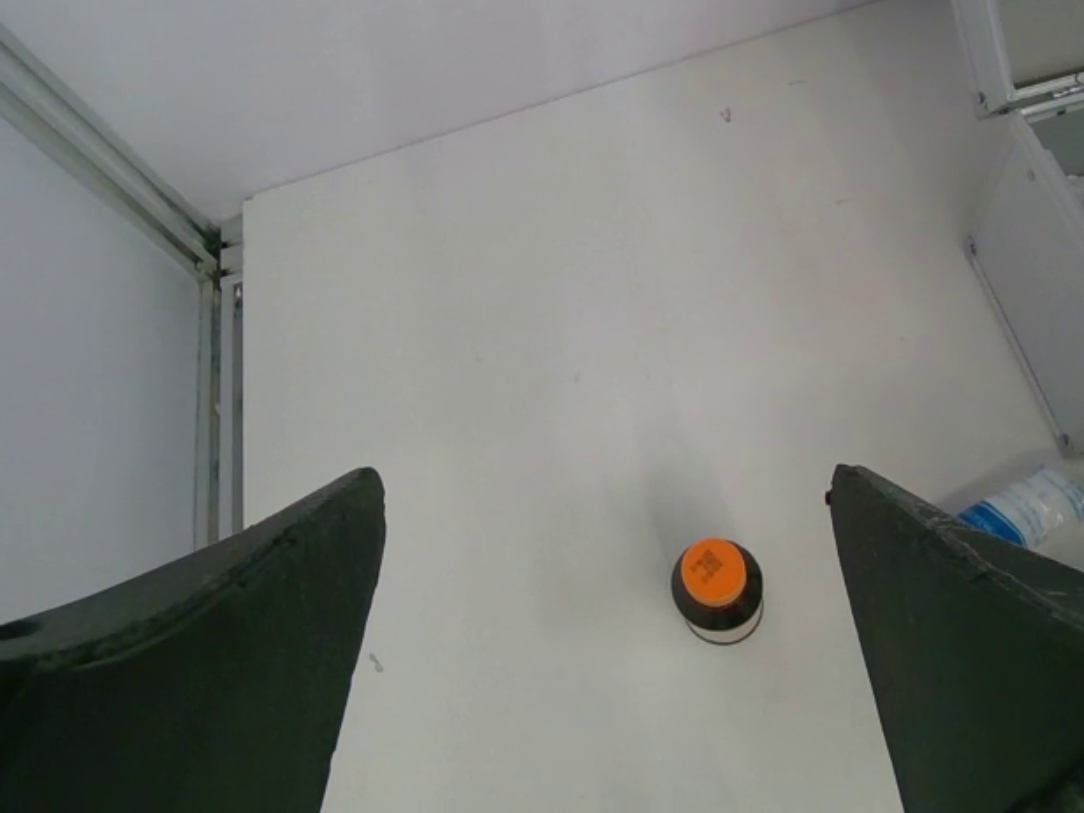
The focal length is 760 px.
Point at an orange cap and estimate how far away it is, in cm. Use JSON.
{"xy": [713, 571], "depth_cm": 33.8}
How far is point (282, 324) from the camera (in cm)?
56.4
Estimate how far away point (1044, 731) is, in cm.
7.7
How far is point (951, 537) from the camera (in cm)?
10.2
